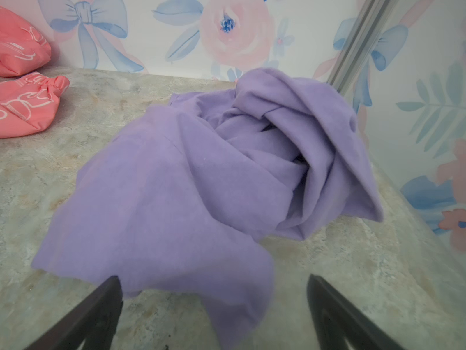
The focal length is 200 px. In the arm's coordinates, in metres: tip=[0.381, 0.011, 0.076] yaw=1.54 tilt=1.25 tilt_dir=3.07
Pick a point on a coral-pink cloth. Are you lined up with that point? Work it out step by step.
Coral-pink cloth: at (11, 108)
Where the gripper would land if lowered vertically: (204, 317)
Error right in the image ≈ -0.235 m
Error up in the image ≈ 0.188 m
Image right, in the arm's axes = (cos(yaw), sin(yaw)) = (cos(1.54), sin(1.54)) = (0.031, 1.000)
Image up, in the arm's axes = (-sin(yaw), cos(yaw)) = (-1.000, 0.031)
Move = error right · image right + error up · image up = -0.235 · (0.031, 1.000) + 0.188 · (-1.000, 0.031) = (-0.195, -0.229) m
Goal = tip + move = (0.381, 0.011) + (-0.195, -0.229) = (0.186, -0.218) m
Distance to move = √((-0.195)² + (-0.229)²) = 0.301 m
Lined up (within 0.02 m)? 0.301 ≥ 0.02, so no
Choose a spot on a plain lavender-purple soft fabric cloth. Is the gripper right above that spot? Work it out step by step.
Plain lavender-purple soft fabric cloth: at (240, 164)
Where the gripper would land if lowered vertically: (204, 317)
Error right in the image ≈ 0.022 m
Error up in the image ≈ 0.081 m
Image right, in the arm's axes = (cos(yaw), sin(yaw)) = (cos(1.54), sin(1.54)) = (0.031, 1.000)
Image up, in the arm's axes = (-sin(yaw), cos(yaw)) = (-1.000, 0.031)
Move = error right · image right + error up · image up = 0.022 · (0.031, 1.000) + 0.081 · (-1.000, 0.031) = (-0.080, 0.025) m
Goal = tip + move = (0.381, 0.011) + (-0.080, 0.025) = (0.301, 0.036) m
Distance to move = √((-0.080)² + 0.025²) = 0.084 m
Lined up (within 0.02 m)? 0.084 ≥ 0.02, so no
